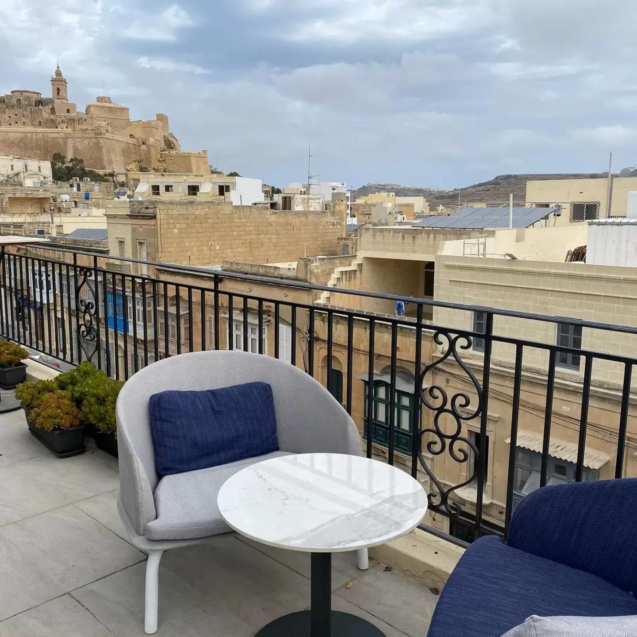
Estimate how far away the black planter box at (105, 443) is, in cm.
350.6
